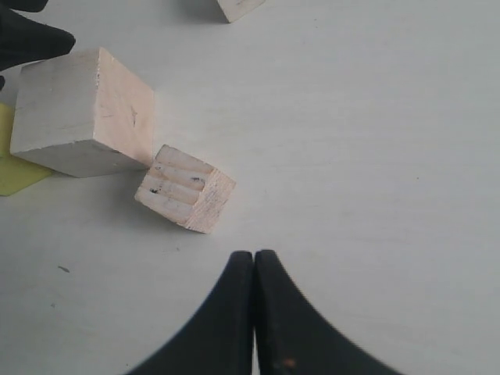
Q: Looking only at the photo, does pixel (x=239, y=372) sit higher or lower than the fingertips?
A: lower
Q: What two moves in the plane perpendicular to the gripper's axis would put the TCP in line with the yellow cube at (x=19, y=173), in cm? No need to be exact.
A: 22 centimetres left, 6 centimetres down
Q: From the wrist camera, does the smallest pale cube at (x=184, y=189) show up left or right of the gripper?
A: left
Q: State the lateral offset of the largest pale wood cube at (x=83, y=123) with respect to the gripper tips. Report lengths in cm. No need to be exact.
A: 12 centimetres left
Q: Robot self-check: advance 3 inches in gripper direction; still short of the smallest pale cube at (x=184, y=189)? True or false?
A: true
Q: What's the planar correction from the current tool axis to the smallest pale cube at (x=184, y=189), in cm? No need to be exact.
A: 5 centimetres left, 4 centimetres down
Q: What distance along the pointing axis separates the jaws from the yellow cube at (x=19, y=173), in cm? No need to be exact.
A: approximately 25 centimetres
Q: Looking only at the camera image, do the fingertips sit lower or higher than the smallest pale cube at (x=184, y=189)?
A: lower
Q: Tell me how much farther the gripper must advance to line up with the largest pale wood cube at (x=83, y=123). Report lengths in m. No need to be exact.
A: approximately 0.19 metres
